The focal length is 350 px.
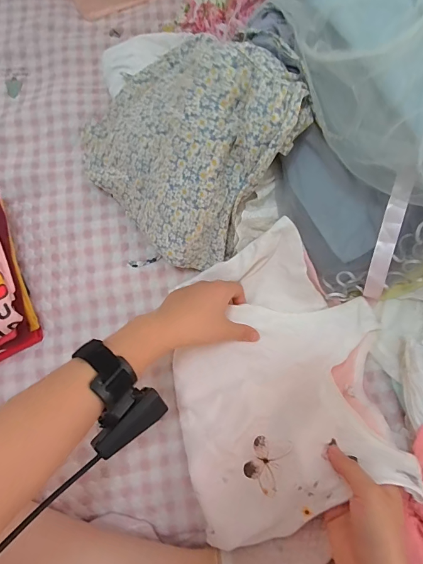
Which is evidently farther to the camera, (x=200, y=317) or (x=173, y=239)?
(x=173, y=239)

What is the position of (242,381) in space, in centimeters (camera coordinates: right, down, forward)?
(3.7, 11.8, 42.0)

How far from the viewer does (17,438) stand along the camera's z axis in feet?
0.784

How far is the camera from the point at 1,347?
43.3 centimetres

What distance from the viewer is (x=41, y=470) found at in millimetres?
252

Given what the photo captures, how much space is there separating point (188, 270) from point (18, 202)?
10.74 inches

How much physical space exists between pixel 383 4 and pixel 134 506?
60.1cm

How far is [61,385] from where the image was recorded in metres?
0.272

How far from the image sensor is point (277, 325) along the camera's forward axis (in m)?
0.444

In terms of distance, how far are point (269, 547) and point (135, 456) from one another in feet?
0.562

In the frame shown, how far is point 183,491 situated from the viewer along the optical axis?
414 mm

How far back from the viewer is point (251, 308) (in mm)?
440

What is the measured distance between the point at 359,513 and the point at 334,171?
35.2 cm

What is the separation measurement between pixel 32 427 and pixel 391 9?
49.4 cm

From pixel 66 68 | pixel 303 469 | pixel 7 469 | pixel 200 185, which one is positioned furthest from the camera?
pixel 66 68

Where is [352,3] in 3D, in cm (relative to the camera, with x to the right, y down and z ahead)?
(14.1, -27.9, 35.4)

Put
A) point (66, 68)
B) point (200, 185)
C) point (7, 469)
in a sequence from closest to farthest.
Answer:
point (7, 469) → point (200, 185) → point (66, 68)

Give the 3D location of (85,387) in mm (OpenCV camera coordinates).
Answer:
(-99, 82, 277)

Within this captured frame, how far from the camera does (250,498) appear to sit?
362 mm

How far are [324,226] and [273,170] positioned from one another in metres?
0.092

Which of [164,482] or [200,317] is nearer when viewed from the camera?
[200,317]

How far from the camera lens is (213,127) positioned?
0.382 m

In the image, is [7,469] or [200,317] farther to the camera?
[200,317]
